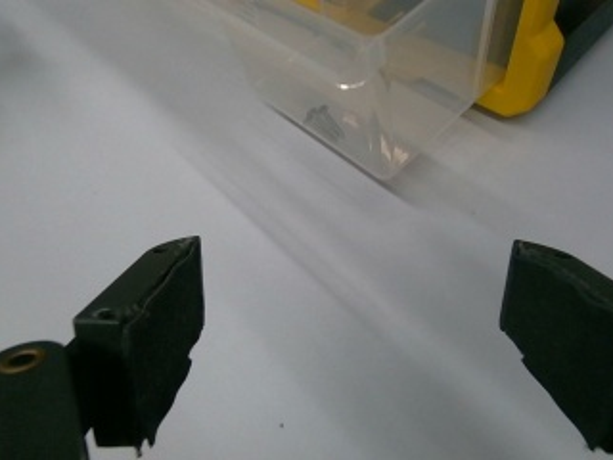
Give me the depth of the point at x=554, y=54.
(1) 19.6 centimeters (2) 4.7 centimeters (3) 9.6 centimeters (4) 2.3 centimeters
(1) 19.6 centimeters
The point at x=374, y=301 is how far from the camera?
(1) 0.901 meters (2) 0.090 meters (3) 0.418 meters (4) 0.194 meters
(4) 0.194 meters
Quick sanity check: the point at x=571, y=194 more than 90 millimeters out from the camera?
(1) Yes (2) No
(1) Yes
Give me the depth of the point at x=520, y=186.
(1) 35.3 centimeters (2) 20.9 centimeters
(2) 20.9 centimeters
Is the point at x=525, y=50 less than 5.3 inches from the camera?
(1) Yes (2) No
(2) No
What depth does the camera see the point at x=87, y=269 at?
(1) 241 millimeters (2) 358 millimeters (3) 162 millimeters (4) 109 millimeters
(1) 241 millimeters
